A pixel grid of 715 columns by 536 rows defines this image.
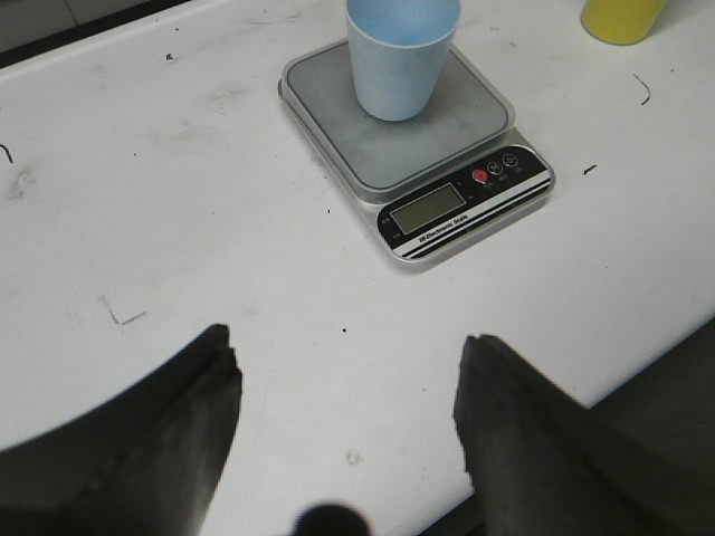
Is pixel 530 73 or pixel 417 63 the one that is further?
pixel 530 73

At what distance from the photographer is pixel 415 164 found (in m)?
0.400

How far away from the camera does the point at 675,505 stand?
0.207 feet

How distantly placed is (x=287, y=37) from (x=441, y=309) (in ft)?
0.968

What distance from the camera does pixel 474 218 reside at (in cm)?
39.6

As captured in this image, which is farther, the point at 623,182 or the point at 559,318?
the point at 623,182

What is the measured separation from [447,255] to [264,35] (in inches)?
10.80

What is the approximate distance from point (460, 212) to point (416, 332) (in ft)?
0.306

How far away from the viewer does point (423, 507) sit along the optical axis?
322mm

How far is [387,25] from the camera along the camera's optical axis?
0.400 m

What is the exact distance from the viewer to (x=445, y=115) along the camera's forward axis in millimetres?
423

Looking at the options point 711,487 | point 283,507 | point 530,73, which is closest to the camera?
point 711,487

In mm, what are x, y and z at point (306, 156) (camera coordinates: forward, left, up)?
(444, 42, 70)

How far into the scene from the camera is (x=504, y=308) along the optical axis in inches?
15.14

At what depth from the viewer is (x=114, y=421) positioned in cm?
7.8

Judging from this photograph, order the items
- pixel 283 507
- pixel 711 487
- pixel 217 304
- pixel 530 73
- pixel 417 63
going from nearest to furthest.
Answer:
pixel 711 487, pixel 283 507, pixel 417 63, pixel 217 304, pixel 530 73

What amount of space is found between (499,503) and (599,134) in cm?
42.8

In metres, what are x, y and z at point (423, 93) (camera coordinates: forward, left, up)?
(0.391, -0.047, 0.107)

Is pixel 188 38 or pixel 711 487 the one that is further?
pixel 188 38

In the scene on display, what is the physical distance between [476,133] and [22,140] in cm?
36.0

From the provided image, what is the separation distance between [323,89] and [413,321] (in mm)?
192

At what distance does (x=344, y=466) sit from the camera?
332 millimetres

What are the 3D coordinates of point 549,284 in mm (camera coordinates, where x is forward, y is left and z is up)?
(394, -137, -29)
